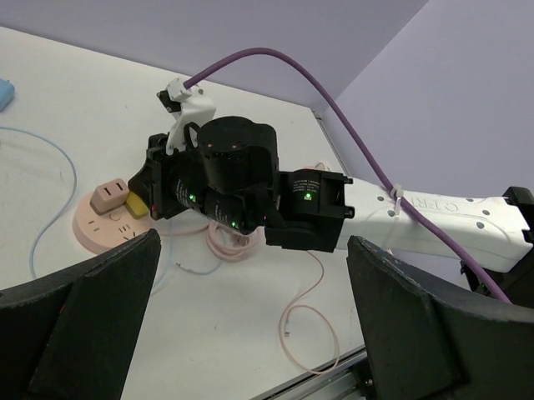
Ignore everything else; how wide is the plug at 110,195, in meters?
Roughly 0.036 meters.
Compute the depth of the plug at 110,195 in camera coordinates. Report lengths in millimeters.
Roughly 436 millimeters.
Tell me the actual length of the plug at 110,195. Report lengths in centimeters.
Roughly 5.4 centimeters.
